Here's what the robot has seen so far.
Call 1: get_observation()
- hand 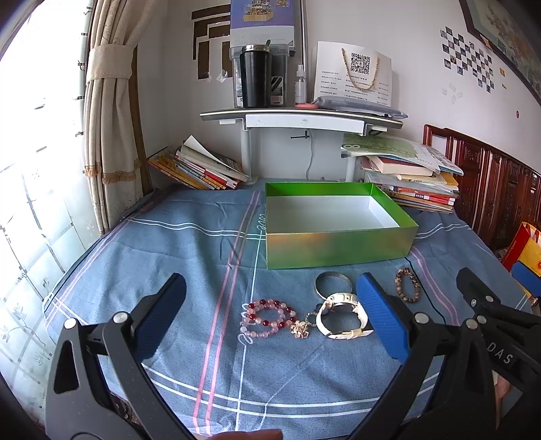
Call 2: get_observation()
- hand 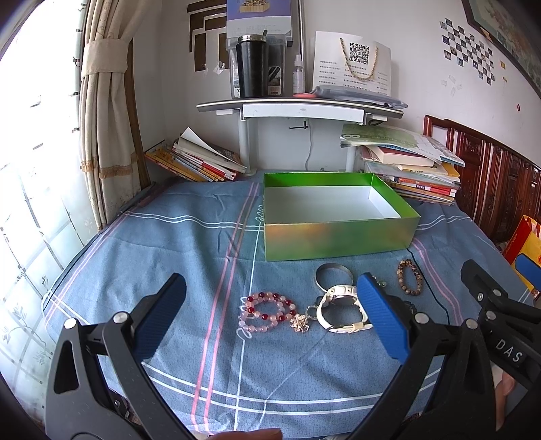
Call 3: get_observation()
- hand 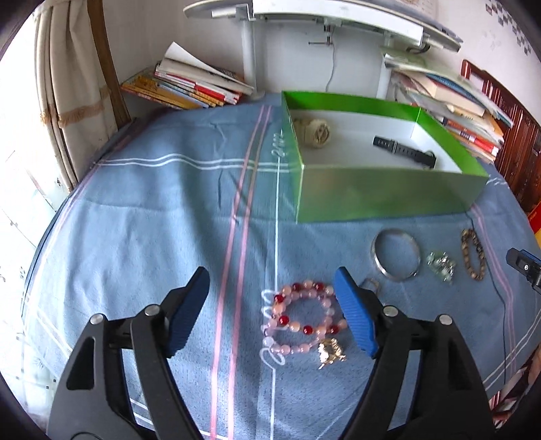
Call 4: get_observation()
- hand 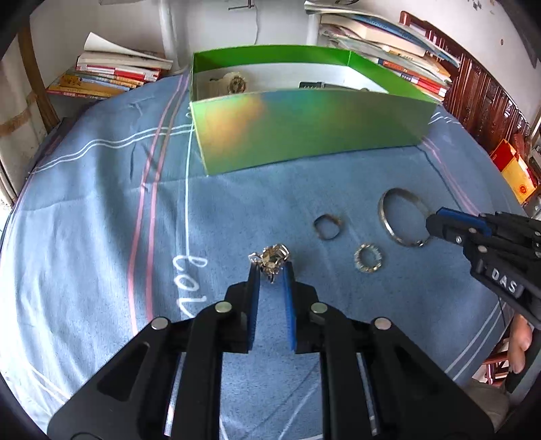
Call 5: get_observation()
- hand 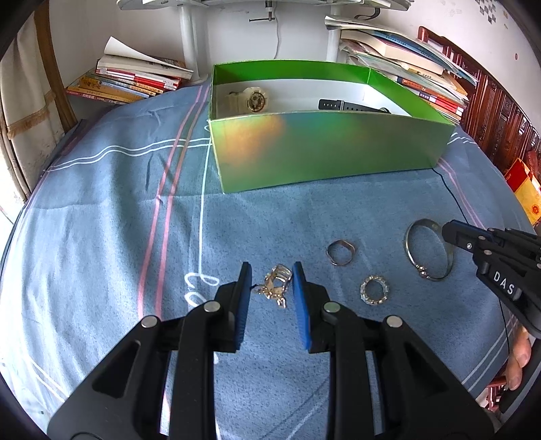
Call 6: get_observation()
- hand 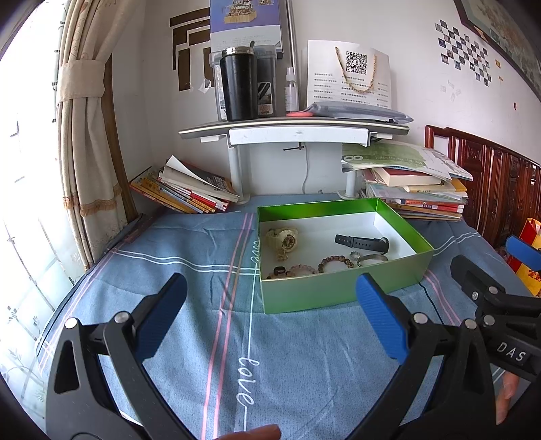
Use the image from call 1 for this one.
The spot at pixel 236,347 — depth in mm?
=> 214 mm
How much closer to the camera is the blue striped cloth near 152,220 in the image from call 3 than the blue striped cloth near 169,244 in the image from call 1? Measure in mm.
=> 172 mm
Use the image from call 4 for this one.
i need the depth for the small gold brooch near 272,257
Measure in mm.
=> 130 mm
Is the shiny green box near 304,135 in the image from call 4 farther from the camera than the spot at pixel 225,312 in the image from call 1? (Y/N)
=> N
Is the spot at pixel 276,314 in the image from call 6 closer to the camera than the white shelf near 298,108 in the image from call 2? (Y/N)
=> Y
